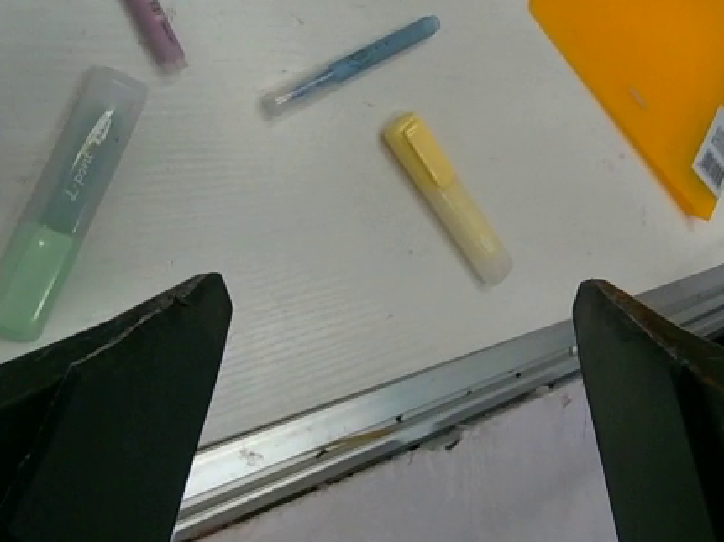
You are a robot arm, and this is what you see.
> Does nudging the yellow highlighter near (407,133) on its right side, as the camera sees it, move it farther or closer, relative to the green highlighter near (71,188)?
closer
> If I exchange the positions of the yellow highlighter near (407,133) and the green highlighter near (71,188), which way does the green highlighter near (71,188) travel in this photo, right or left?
right
